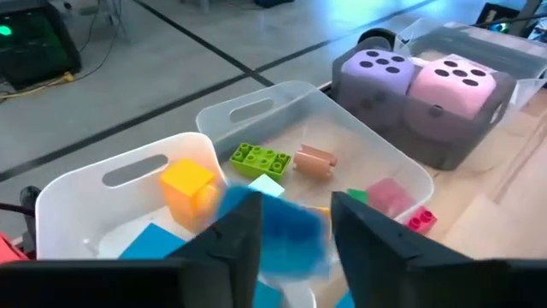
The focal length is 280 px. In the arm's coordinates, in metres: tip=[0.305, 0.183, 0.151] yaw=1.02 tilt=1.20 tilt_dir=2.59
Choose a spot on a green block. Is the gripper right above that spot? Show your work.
Green block: at (257, 161)
Where the gripper would land: (296, 250)
Gap right in the picture ≈ -0.031 m
Gap up in the picture ≈ 0.164 m
Picture right, in the arm's axes = (cos(yaw), sin(yaw)) = (cos(1.02), sin(1.02)) = (0.523, 0.852)
Picture up, in the arm's axes = (-sin(yaw), cos(yaw)) = (-0.852, 0.523)
Move = gap right * picture right + gap up * picture up = -0.031 * (0.523, 0.852) + 0.164 * (-0.852, 0.523) = (-0.156, 0.059) m
Goal = tip + move = (0.305, 0.183) + (-0.156, 0.059) = (0.149, 0.242) m
Distance to move = sqrt((-0.156)^2 + 0.059^2) = 0.167 m
Lined up (within 0.02 m)? 0.167 >= 0.02, so no
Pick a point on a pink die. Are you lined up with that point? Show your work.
Pink die: at (453, 85)
Where the gripper would land: (296, 250)
Gap right in the picture ≈ 0.195 m
Gap up in the picture ≈ 0.224 m
Picture right, in the arm's axes = (cos(yaw), sin(yaw)) = (cos(1.02), sin(1.02)) = (0.523, 0.852)
Picture up, in the arm's axes = (-sin(yaw), cos(yaw)) = (-0.852, 0.523)
Move = gap right * picture right + gap up * picture up = 0.195 * (0.523, 0.852) + 0.224 * (-0.852, 0.523) = (-0.089, 0.283) m
Goal = tip + move = (0.305, 0.183) + (-0.089, 0.283) = (0.216, 0.466) m
Distance to move = sqrt((-0.089)^2 + 0.283^2) = 0.297 m
Lined up (within 0.02 m)? 0.297 >= 0.02, so no
